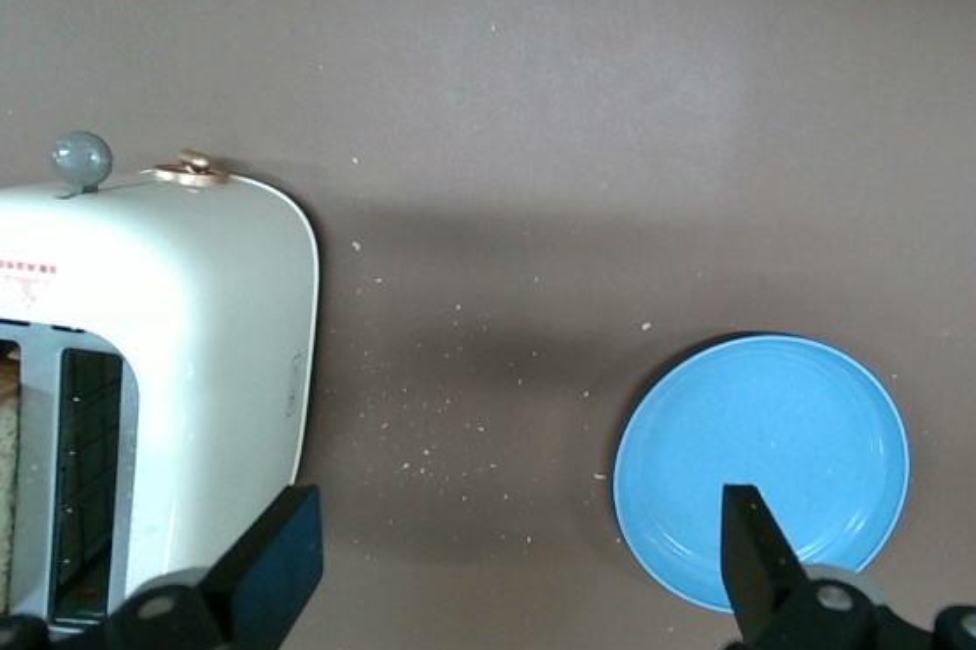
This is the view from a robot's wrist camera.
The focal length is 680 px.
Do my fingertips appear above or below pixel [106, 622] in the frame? above
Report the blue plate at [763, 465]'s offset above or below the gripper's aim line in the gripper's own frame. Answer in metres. down by 0.118 metres
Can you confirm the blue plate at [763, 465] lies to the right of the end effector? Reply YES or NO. YES
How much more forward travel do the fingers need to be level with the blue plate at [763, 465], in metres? 0.293 metres
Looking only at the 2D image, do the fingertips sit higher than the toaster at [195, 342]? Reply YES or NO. NO
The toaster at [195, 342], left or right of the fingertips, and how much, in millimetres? left by 149 millimetres
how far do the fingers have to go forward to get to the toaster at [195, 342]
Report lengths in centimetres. 12.5 centimetres
